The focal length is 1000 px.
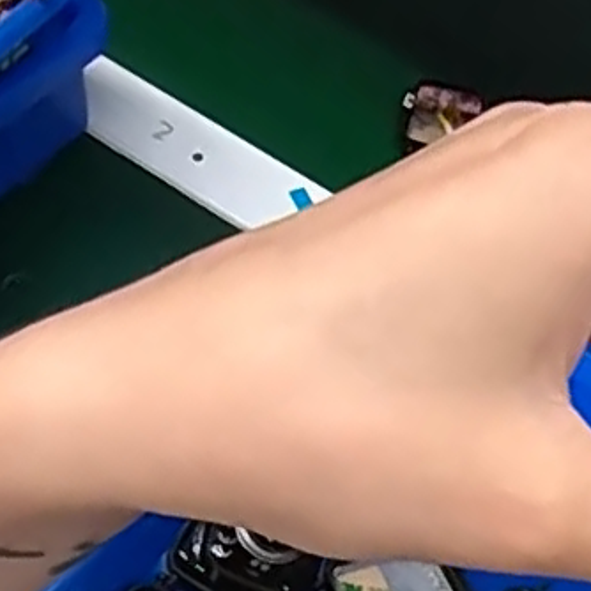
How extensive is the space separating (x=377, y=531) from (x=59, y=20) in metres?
0.297

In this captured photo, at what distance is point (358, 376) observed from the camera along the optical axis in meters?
0.135

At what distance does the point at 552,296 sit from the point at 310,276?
0.109ft

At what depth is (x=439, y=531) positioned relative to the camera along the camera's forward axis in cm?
13.6

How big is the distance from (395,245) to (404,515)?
1.47 inches

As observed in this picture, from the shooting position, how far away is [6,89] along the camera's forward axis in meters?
0.376

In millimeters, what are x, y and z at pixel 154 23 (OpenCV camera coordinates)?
(-243, -468, 1786)

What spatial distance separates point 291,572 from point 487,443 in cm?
18.6

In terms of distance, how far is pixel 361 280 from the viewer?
13.7cm

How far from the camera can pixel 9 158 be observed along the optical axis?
40.9 cm

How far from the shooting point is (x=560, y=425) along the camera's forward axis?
0.139 m

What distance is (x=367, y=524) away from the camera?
0.138 meters

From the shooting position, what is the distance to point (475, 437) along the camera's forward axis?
0.134 meters

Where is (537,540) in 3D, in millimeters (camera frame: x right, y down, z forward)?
(33, 34, 135)

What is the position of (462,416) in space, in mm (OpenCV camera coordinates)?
(23, 17, 135)

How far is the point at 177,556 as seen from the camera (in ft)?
1.032
